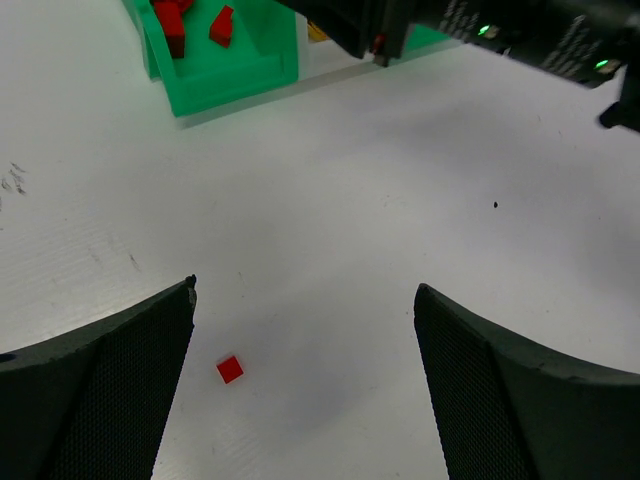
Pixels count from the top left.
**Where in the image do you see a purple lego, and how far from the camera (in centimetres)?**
Not in the image

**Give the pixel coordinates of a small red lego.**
(230, 369)

